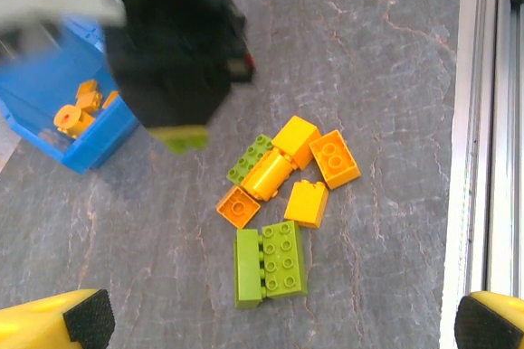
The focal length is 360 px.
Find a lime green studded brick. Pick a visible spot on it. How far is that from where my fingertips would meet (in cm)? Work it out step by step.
Where the fingertips would meet: pixel (284, 307), depth ≈ 9.4 cm
Lime green studded brick: pixel (261, 146), depth ≈ 39.3 cm
Ahead = object depth − fingertip depth = 39.3 − 9.4 = 29.9 cm
Right of the fingertips ≈ -2.2 cm
Down from the fingertips ≈ -6.6 cm
Straight-line distance = √(ahead² + right² + down²) = √(29.9² + (-2.2)² + (-6.6)²) = 30.7 cm
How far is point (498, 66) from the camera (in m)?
0.340
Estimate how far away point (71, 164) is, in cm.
45.7
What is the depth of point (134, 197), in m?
0.448
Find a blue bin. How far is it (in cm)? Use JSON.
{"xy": [33, 88], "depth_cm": 58.0}
